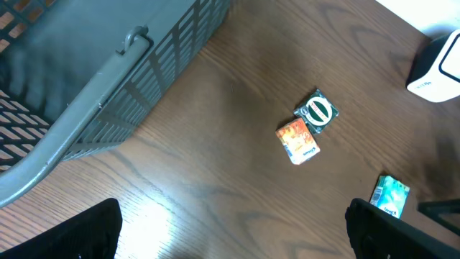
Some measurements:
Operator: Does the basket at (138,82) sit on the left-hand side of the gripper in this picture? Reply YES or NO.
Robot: YES
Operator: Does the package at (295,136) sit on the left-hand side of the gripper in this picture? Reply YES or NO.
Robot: NO
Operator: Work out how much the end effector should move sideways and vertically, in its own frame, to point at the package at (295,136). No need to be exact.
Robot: right: 0.12 m, down: 0.13 m
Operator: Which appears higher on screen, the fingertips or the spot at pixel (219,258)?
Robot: the fingertips
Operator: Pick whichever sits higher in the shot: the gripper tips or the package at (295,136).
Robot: the package at (295,136)
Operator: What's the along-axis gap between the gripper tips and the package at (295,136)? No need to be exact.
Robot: 0.31 m
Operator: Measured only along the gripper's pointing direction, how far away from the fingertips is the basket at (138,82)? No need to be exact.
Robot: 0.17 m
